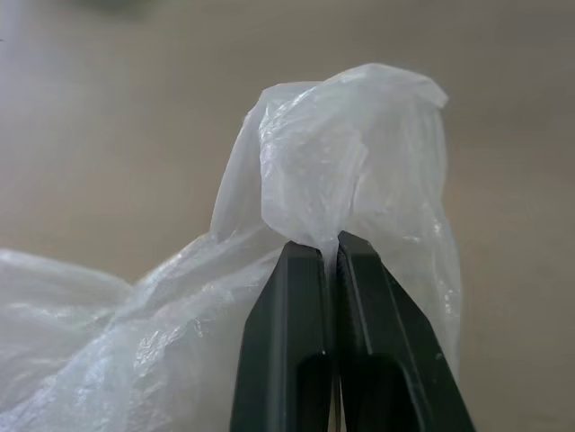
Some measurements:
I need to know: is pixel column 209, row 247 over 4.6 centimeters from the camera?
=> yep
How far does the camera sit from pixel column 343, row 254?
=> The camera is separated from pixel column 343, row 254 by 7.8 centimeters.
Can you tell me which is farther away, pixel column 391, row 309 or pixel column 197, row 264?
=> Measured from the camera, the farther of pixel column 391, row 309 and pixel column 197, row 264 is pixel column 197, row 264.
